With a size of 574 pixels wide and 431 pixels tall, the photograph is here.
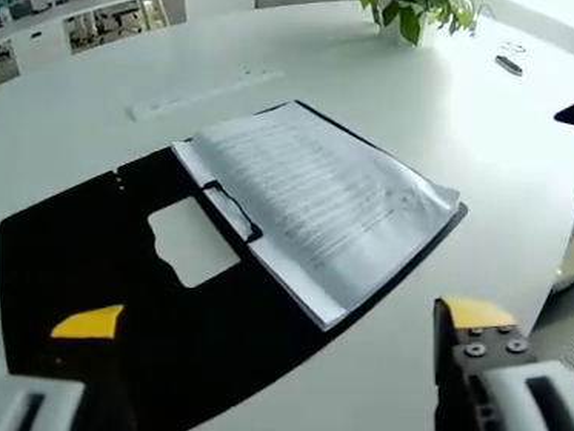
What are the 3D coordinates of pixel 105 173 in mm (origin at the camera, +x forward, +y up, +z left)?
(379, 48, 240)

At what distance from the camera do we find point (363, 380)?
0.220 m

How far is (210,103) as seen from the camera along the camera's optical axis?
50.6 cm

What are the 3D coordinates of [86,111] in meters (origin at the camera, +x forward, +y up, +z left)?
(0.500, 0.180, 0.376)

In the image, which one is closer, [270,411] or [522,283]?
[270,411]

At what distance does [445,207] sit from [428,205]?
0.76 inches

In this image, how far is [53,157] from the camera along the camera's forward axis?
40.1cm

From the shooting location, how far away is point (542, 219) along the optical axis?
32.3 cm

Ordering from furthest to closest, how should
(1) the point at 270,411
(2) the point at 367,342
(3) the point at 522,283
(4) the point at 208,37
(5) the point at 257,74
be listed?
(4) the point at 208,37 → (5) the point at 257,74 → (3) the point at 522,283 → (2) the point at 367,342 → (1) the point at 270,411

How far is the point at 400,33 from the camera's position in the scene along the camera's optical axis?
2.351 feet

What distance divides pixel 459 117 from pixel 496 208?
22.6cm

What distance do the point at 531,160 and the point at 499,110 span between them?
17.0cm

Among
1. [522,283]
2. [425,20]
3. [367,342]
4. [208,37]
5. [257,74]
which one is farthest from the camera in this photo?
[208,37]

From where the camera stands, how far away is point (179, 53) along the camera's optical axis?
2.290 feet

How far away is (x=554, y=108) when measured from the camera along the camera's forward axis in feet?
1.826

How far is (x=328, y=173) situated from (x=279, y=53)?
18.22 inches

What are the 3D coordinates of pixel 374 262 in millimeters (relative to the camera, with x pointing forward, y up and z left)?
(282, -43, -78)

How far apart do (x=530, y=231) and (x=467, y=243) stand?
102 millimetres

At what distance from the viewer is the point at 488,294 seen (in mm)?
262

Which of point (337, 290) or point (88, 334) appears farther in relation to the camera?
point (337, 290)

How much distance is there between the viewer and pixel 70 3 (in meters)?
2.023

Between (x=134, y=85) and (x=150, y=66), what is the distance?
0.353 ft

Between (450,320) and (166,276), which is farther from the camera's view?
(166,276)
